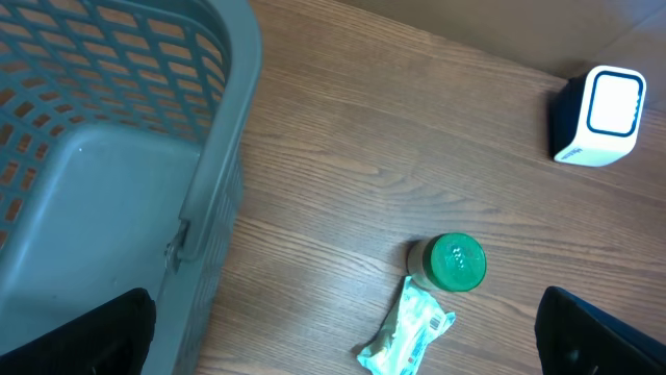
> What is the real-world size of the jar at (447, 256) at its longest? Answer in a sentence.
The length of the jar at (447, 256) is about 0.096 metres.
